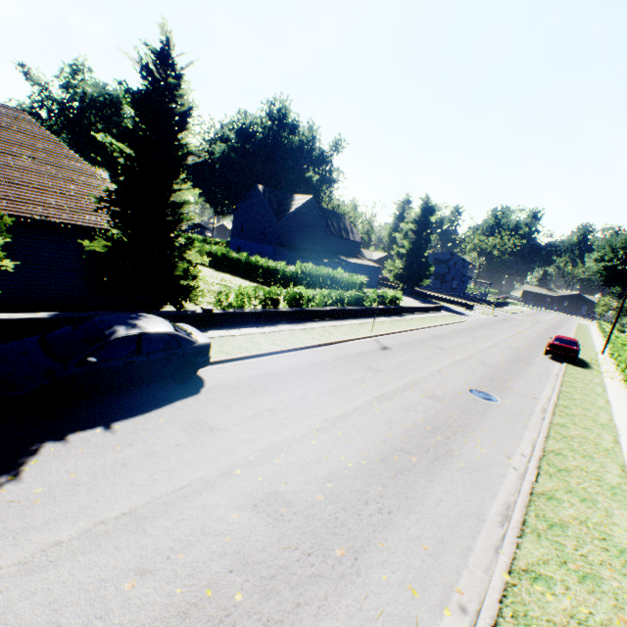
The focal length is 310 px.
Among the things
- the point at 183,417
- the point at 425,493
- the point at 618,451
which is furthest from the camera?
the point at 618,451

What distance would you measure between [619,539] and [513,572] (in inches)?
121

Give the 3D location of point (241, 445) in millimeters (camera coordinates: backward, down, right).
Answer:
(-6820, 2867, -1567)

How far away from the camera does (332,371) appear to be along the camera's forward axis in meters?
12.0

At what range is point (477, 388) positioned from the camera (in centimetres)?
1345

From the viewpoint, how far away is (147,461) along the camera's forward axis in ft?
19.2

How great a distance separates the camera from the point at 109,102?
2261 inches

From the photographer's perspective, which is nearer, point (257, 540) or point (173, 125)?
point (257, 540)

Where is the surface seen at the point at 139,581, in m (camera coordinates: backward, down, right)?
(-3.93, 3.36, -2.18)

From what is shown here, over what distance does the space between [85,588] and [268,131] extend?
66.2 meters

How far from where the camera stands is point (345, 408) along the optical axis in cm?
940

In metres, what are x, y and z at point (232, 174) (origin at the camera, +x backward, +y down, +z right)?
(-52.44, -23.19, -13.52)

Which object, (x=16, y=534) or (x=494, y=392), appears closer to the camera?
(x=16, y=534)

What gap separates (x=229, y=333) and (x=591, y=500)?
12.5 meters

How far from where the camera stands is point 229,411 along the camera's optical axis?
800 cm

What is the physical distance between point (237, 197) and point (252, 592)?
57199 millimetres

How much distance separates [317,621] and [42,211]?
50.5 ft

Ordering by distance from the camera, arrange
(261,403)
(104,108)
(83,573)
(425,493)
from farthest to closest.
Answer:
(104,108) → (261,403) → (425,493) → (83,573)

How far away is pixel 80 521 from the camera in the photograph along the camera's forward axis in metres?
4.51

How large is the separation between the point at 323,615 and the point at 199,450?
3629mm

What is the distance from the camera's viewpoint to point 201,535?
4.67 meters

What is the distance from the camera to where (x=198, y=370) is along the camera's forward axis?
929 cm

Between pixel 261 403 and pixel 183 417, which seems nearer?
pixel 183 417
